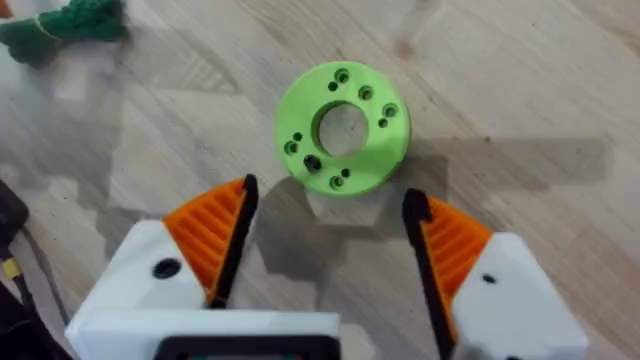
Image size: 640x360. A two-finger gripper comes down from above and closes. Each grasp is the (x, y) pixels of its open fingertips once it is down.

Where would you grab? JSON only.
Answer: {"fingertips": [[344, 127], [371, 54]]}

